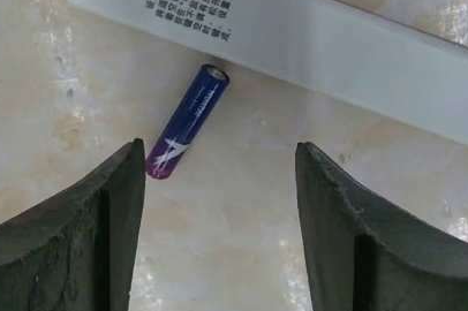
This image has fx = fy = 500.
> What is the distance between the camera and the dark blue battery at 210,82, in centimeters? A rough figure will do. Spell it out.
sixteen centimetres
